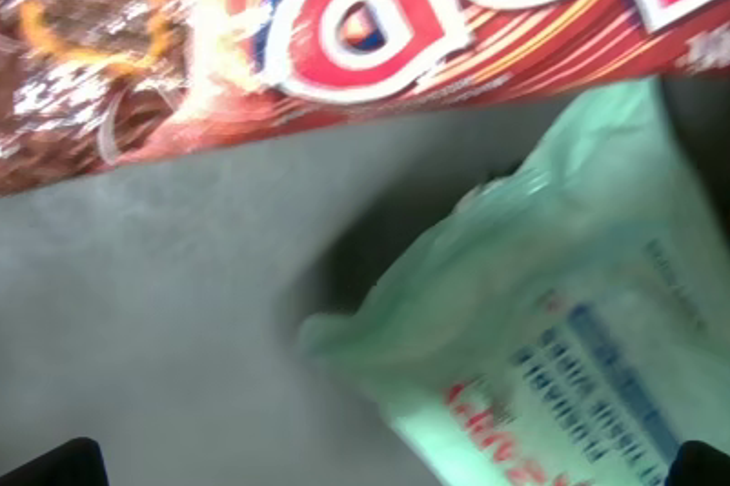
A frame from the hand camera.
From the point of view of a person staring straight into this camera, is the pale green packet located at (561, 344) toward their left or right?
1. left
2. right
1

Suppose the red snack wrapper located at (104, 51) is pushed on its left side, camera view. Does it slide toward the pale green packet located at (561, 344)?
1. no
2. yes
2

To move the red snack wrapper away from the middle of the image, do I slide it right or left?
1. right
2. left
2

